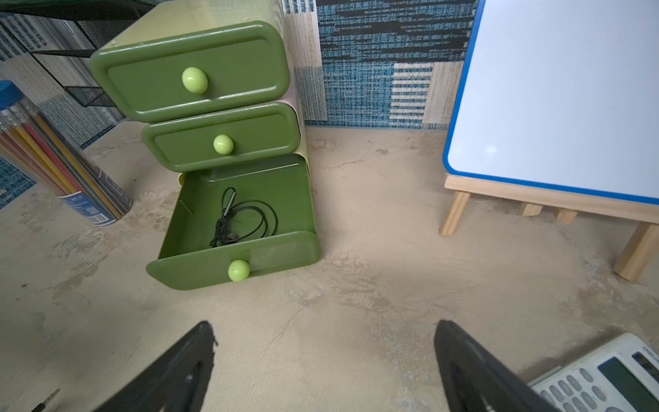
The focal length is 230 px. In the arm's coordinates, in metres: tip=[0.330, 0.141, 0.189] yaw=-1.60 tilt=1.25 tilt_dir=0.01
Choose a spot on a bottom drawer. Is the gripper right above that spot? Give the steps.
Bottom drawer: pixel (191, 265)
Spot straight below the gripper: (347, 402)
Offset right in the picture ≈ -0.173 m
Offset up in the picture ≈ 0.112 m
Picture right, in the arm's axes = (cos(yaw), sin(yaw)) = (cos(-1.60), sin(-1.60)) = (-0.029, -1.000)
Picture up, in the arm's axes = (-sin(yaw), cos(yaw)) = (1.000, -0.029)
Move = offset right × picture right + offset up × picture up = -0.173 × (-0.029, -1.000) + 0.112 × (1.000, -0.029) = (0.117, 0.170) m
Target = tip + move = (0.330, 0.141) + (0.117, 0.170) = (0.447, 0.311) m
Distance to move = √(0.117² + 0.170²) = 0.206 m
Lined up (within 0.02 m)? 0.206 ≥ 0.02, so no
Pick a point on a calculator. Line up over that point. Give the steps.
Calculator: pixel (587, 379)
Spot straight below the gripper: (347, 402)
Offset right in the picture ≈ 0.205 m
Offset up in the picture ≈ 0.012 m
Picture right, in the arm's axes = (cos(yaw), sin(yaw)) = (cos(-1.60), sin(-1.60)) = (-0.029, -1.000)
Picture up, in the arm's axes = (-sin(yaw), cos(yaw)) = (1.000, -0.029)
Move = offset right × picture right + offset up × picture up = 0.205 × (-0.029, -1.000) + 0.012 × (1.000, -0.029) = (0.006, -0.205) m
Target = tip + move = (0.330, 0.141) + (0.006, -0.205) = (0.336, -0.064) m
Distance to move = √(0.006² + (-0.205)²) = 0.205 m
Lined up before the move (within 0.02 m)? 0.205 ≥ 0.02, so no
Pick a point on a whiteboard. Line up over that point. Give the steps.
Whiteboard: pixel (554, 121)
Spot straight below the gripper: (347, 402)
Offset right in the picture ≈ 0.214 m
Offset up in the picture ≈ 0.177 m
Picture right, in the arm's axes = (cos(yaw), sin(yaw)) = (cos(-1.60), sin(-1.60)) = (-0.029, -1.000)
Picture up, in the arm's axes = (-sin(yaw), cos(yaw)) = (1.000, -0.029)
Move = offset right × picture right + offset up × picture up = 0.214 × (-0.029, -1.000) + 0.177 × (1.000, -0.029) = (0.171, -0.219) m
Target = tip + move = (0.330, 0.141) + (0.171, -0.219) = (0.501, -0.078) m
Distance to move = √(0.171² + (-0.219)²) = 0.278 m
Lined up before the move (within 0.02 m)? 0.278 ≥ 0.02, so no
